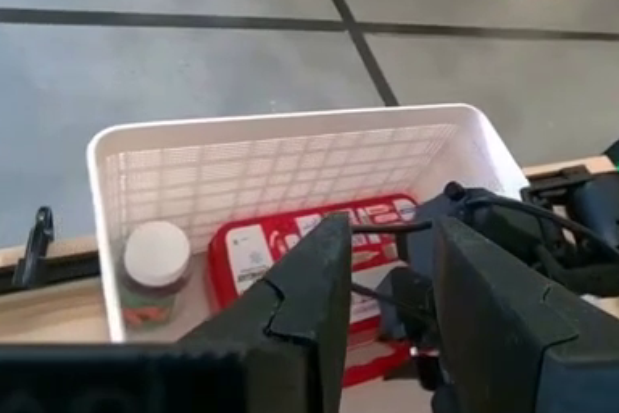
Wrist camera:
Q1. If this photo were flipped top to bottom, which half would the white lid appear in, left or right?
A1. left

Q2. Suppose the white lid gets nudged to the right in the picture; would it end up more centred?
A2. yes

